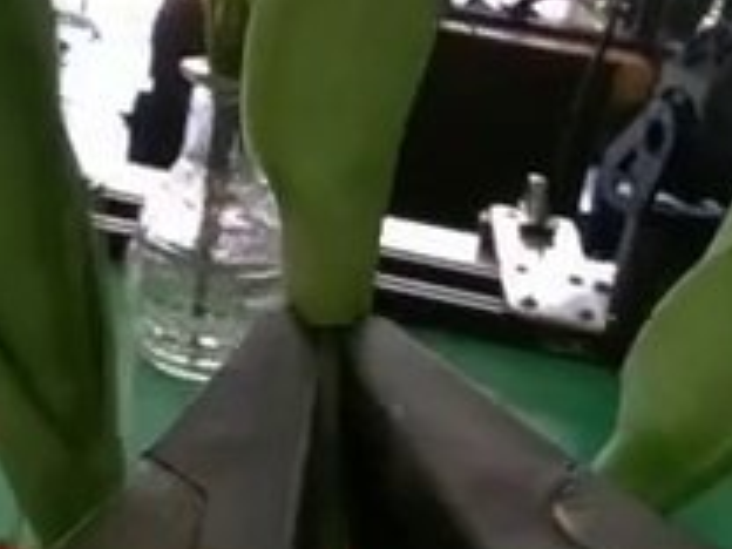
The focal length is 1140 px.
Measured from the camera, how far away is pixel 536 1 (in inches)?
79.22

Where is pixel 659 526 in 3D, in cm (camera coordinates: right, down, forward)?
(1.7, 1.4, 7.0)

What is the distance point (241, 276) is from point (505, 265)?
9.03 inches

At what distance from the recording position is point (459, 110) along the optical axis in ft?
5.812

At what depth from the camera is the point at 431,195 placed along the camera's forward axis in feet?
5.943

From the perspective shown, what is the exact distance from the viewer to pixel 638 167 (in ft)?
1.963

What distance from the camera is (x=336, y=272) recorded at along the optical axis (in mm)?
105

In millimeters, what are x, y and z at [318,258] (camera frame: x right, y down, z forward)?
(-5, -2, 105)

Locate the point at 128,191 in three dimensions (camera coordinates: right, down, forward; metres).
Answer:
(-0.141, -0.049, 0.660)

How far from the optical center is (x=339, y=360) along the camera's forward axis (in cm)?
9.4

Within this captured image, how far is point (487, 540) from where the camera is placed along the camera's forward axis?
6.7cm

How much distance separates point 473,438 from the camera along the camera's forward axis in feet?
0.260

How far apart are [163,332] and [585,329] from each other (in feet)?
0.759

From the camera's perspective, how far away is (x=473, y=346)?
1.973 ft

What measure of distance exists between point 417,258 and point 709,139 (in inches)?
7.08
